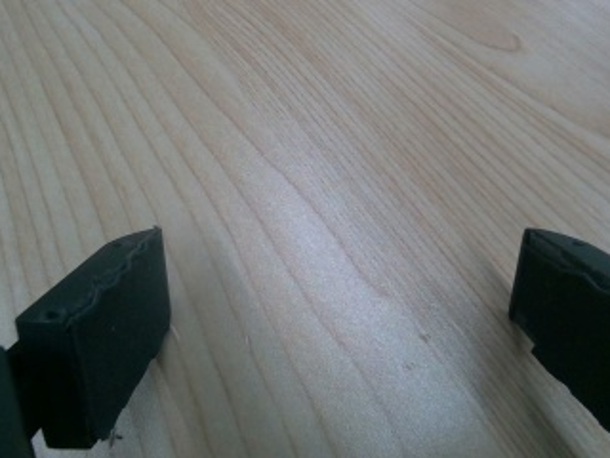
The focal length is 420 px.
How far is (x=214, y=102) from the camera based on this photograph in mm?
132

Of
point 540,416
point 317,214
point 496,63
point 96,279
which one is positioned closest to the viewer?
point 96,279

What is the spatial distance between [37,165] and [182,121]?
4.3cm

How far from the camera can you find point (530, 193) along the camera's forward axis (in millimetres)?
115

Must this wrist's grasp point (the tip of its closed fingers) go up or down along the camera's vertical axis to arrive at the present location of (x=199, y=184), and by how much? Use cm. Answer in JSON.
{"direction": "up", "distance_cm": 2.1}

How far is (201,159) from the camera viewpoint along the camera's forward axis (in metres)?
0.121

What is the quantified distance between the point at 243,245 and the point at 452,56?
0.323 ft

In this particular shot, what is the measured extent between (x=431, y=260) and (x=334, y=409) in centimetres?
4.4

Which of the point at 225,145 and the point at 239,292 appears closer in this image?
the point at 239,292

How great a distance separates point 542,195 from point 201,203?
0.095 m

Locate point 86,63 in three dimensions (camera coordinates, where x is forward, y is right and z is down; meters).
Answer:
(0.140, -0.074, -0.056)

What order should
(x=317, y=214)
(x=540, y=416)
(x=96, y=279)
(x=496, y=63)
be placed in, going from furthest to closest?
(x=496, y=63) > (x=317, y=214) > (x=540, y=416) > (x=96, y=279)

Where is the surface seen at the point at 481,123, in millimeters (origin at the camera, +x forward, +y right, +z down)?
(127, 54, -33)

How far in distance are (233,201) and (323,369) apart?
50 millimetres

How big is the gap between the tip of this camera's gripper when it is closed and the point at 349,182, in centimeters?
2.3

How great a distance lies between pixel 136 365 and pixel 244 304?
0.111 ft

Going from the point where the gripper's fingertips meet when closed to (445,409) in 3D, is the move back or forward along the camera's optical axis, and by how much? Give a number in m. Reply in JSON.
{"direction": "back", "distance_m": 0.023}

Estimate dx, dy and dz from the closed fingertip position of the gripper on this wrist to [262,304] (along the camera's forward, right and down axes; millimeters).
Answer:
(-12, -19, 10)

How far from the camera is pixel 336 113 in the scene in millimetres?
129

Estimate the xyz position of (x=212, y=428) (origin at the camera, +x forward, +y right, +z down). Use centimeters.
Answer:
(8.8, -2.0, 4.2)

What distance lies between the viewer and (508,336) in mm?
97

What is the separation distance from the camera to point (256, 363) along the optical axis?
94mm

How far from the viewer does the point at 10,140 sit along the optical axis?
12.4 cm

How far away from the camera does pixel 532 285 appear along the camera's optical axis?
8.3 centimetres

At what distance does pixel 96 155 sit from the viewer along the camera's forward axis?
0.399 ft

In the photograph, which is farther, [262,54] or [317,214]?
[262,54]

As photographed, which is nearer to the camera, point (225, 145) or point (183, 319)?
point (183, 319)
